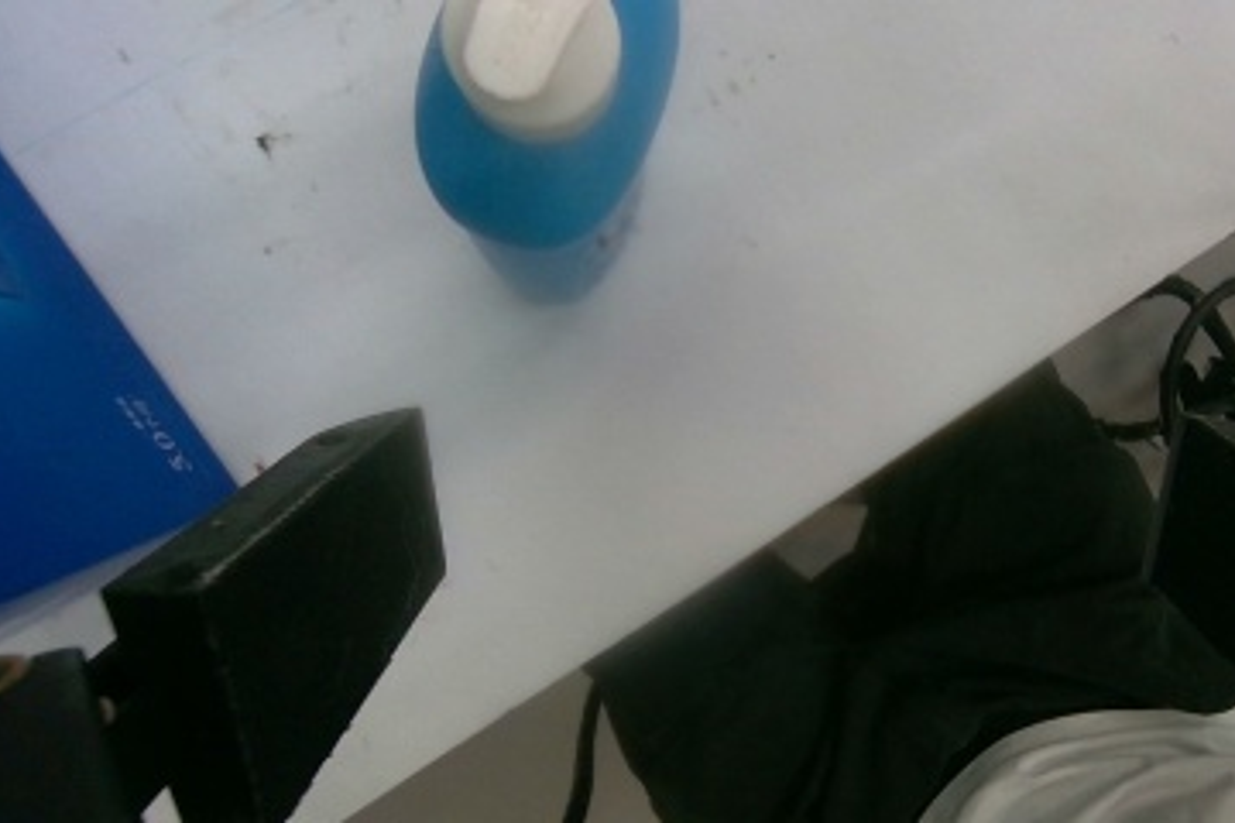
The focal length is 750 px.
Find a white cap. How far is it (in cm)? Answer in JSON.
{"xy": [533, 49], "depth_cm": 12.8}
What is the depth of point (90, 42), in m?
0.286
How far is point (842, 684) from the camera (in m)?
0.485
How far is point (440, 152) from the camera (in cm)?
15.5
